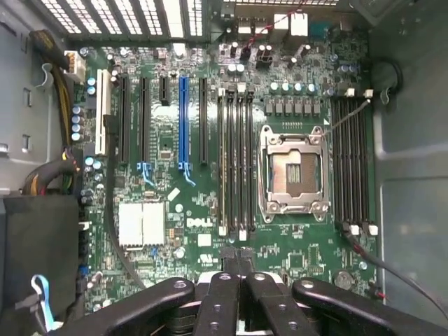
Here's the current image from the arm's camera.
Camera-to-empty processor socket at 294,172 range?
29.2 cm.
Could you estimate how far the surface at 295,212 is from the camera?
28.7 cm.
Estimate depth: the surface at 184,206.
28.5 cm.
